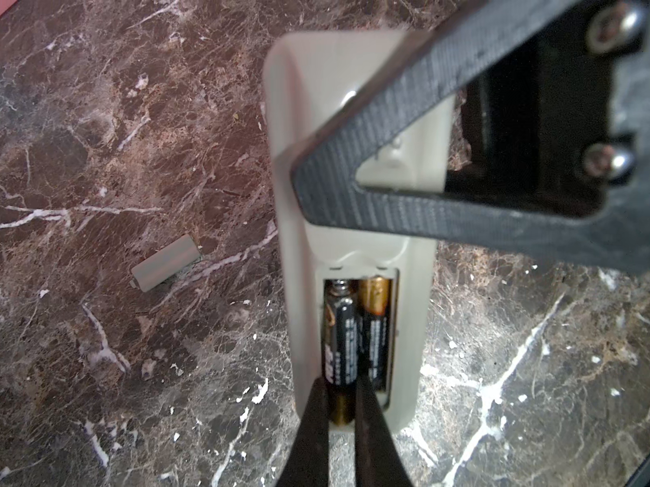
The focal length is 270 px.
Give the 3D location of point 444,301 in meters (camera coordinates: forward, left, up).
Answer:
(0.231, -0.104, -0.047)

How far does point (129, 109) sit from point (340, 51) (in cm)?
30.9

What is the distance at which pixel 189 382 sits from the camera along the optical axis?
249mm

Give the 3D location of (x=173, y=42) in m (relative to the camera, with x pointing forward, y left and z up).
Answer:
(0.285, 0.155, 0.194)

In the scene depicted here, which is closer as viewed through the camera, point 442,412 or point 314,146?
point 314,146

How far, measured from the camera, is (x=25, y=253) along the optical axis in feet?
0.912

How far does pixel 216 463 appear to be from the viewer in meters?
0.239

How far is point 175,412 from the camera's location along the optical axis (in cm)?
24.8

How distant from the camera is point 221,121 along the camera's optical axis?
27.1cm

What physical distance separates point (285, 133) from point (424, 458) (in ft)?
0.852

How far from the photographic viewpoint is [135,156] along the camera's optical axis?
0.907ft

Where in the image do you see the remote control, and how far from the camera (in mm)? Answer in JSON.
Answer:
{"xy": [310, 84], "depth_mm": 63}

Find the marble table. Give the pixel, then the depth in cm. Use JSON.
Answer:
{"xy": [86, 126], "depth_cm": 28.6}

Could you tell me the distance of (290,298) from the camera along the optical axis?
8.8cm

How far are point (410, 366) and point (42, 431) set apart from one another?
1.115 feet

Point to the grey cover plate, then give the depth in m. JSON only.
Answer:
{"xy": [166, 262], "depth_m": 0.256}

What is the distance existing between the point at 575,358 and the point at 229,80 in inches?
15.32

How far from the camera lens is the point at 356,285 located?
0.275ft

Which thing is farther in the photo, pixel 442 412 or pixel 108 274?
pixel 108 274

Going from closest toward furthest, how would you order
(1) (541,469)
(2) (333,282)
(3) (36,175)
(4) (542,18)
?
1. (4) (542,18)
2. (2) (333,282)
3. (1) (541,469)
4. (3) (36,175)
